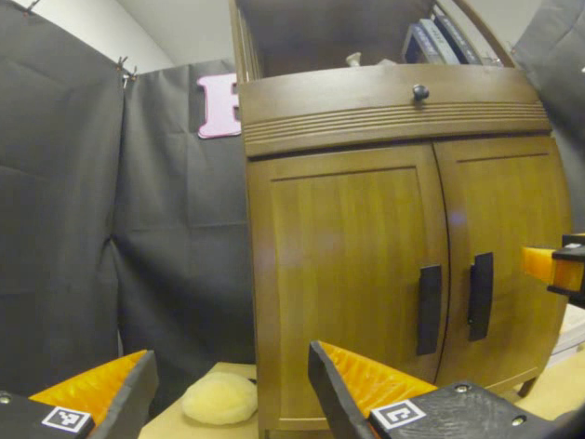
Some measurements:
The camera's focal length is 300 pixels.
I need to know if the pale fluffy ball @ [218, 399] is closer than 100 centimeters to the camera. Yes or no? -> yes
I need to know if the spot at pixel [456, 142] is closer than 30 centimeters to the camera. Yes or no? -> no
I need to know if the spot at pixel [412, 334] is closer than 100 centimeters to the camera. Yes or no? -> yes
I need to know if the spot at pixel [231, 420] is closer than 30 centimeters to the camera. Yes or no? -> no
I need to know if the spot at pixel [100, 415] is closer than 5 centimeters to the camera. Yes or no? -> no
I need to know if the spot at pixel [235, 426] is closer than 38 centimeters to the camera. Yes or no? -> no
